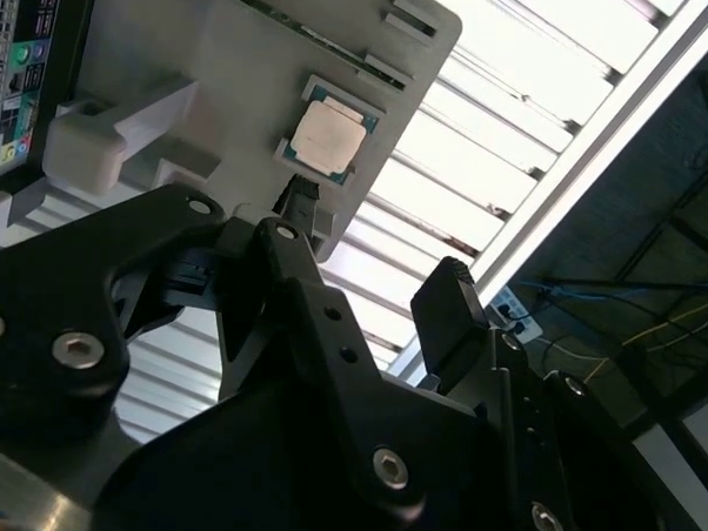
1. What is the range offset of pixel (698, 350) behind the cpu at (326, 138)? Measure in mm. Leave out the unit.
1126
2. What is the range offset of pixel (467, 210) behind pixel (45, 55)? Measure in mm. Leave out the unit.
75
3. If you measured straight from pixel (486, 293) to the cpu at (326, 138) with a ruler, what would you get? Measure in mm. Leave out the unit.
193
